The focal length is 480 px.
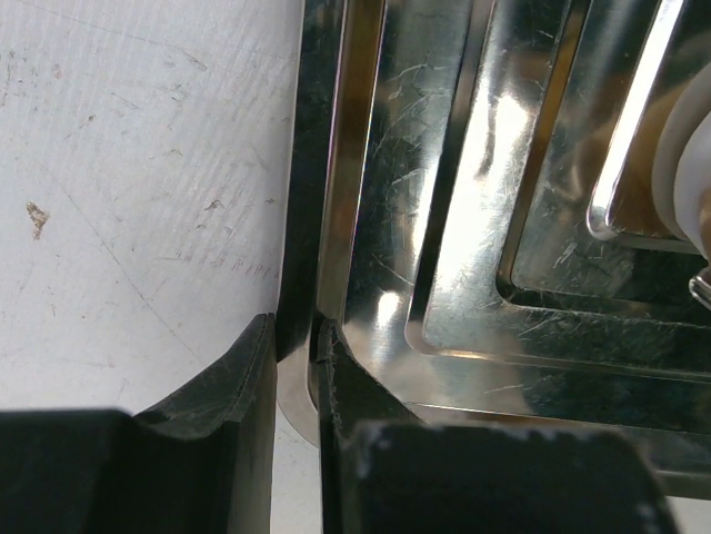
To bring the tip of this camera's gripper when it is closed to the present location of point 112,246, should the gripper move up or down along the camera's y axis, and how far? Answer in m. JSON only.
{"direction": "up", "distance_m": 0.025}

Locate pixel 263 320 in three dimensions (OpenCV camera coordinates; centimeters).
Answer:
(-2.6, 1.5, 13.6)

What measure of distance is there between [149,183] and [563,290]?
12.7cm

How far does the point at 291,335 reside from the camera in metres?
0.15

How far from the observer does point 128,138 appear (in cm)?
12.6

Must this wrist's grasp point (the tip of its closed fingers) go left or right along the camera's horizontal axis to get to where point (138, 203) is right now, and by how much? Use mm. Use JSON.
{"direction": "left", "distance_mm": 45}

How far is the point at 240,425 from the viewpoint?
0.235 feet

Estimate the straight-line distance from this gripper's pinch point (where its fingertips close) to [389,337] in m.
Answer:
0.03

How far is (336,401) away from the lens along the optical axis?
83 mm

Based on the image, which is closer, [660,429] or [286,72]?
[286,72]

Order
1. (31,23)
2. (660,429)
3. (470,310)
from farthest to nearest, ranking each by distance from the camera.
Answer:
1. (660,429)
2. (470,310)
3. (31,23)

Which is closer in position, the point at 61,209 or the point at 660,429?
the point at 61,209

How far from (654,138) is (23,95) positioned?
168 millimetres

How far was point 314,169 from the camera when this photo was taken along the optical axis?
0.13 metres

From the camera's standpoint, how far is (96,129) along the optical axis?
125 millimetres

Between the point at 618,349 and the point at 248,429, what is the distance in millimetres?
130

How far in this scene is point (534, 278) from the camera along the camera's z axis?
0.15 metres

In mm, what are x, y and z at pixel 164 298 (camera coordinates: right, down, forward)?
(-60, 10, 147)

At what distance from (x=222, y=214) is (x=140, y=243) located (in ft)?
0.09

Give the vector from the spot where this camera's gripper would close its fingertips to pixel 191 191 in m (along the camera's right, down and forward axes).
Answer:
(-0.029, -0.040, -0.015)

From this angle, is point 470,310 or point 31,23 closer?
point 31,23

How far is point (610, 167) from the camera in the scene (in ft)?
0.45

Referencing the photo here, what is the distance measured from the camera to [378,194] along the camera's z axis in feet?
0.45

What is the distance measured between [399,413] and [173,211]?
0.09 m

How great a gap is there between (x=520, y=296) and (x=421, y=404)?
0.163 ft

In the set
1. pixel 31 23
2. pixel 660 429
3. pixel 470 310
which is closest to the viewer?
pixel 31 23

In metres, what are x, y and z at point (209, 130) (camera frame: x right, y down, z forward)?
(-0.039, -0.037, 0.127)
